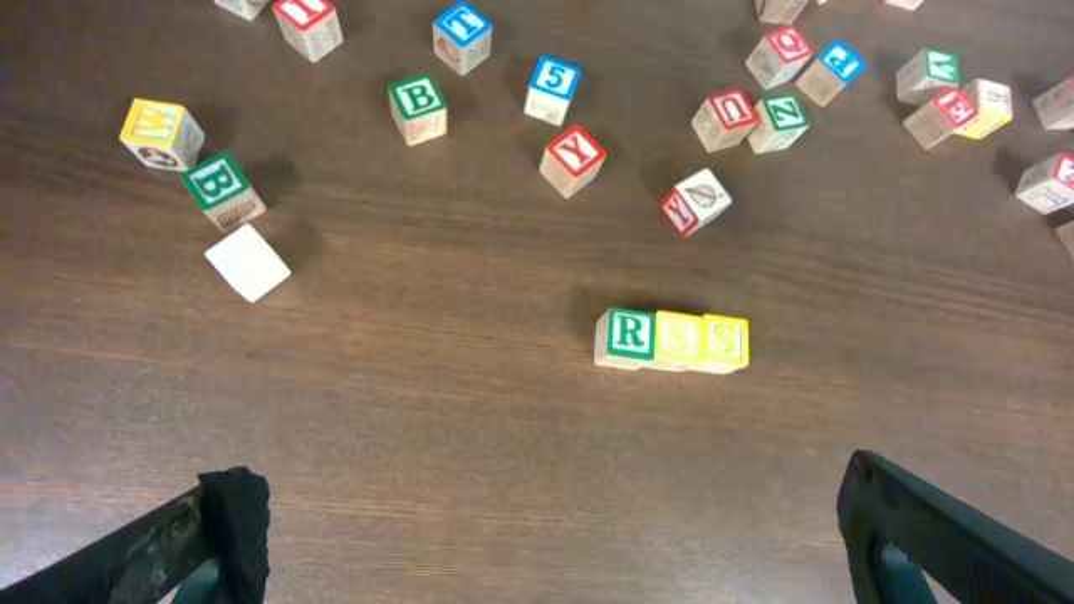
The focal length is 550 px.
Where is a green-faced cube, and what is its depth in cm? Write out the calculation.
Pixel: (218, 185)
Opposite edges: (202, 207), (245, 178)
Apparent size = √((245 − 202)² + (207 − 178)²) = 52 px
Actual size ≈ 3.0 cm
Distance = focal length × actual size ÷ apparent size = 550 × 3.0 ÷ 52 = 31.7 cm
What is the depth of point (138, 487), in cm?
29.7
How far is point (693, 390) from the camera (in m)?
0.359
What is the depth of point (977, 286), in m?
0.415
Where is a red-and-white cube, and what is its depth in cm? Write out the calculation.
Pixel: (573, 160)
Opposite edges: (550, 182), (593, 140)
Apparent size = √((593 − 550)² + (182 − 140)²) = 60 px
Actual size ≈ 4.0 cm
Distance = focal length × actual size ÷ apparent size = 550 × 4.0 ÷ 60 = 36.7 cm
